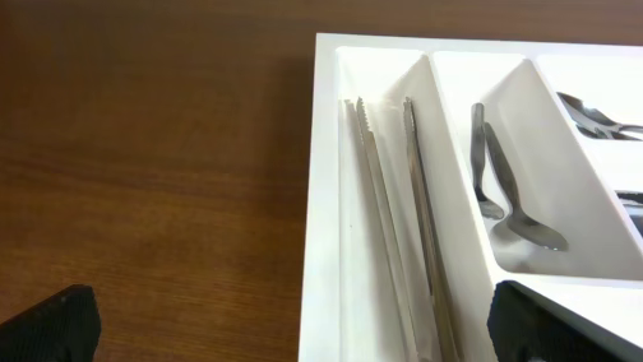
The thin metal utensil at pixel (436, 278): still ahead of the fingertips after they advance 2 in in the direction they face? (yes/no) Yes.
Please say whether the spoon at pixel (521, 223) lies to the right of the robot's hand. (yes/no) Yes.
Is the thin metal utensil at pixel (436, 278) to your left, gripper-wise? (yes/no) No.
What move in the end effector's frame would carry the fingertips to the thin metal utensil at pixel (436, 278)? Move the gripper 3.3 in right, 3.9 in down and 4.7 in forward.
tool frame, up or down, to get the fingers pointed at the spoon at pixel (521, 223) For pointing at the spoon at pixel (521, 223), the required vertical shift in the end effector's frame is down.
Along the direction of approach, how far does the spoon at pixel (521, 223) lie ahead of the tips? About 6.1 in, forward only.
